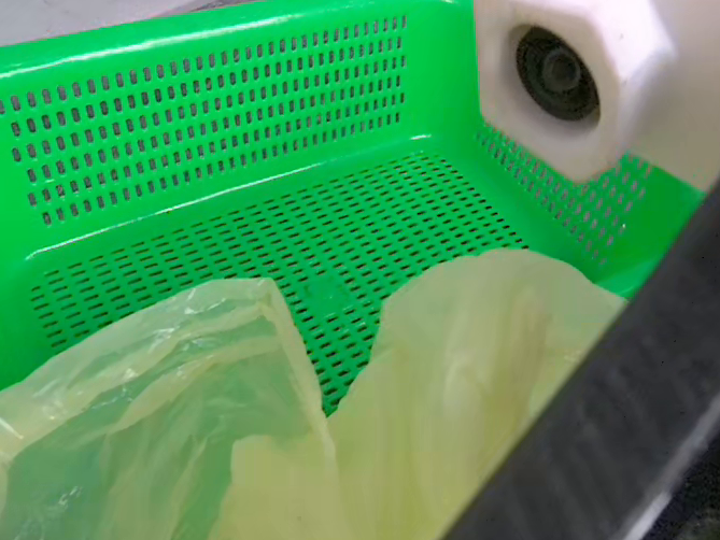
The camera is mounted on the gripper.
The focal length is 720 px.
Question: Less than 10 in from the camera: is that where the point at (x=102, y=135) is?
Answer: No

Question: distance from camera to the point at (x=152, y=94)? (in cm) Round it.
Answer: 43 cm

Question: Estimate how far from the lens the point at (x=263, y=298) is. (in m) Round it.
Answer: 0.13 m

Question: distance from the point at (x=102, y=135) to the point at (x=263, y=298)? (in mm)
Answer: 333 mm

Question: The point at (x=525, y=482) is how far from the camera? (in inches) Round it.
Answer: 2 in

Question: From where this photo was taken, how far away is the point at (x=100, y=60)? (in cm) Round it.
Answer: 41 cm

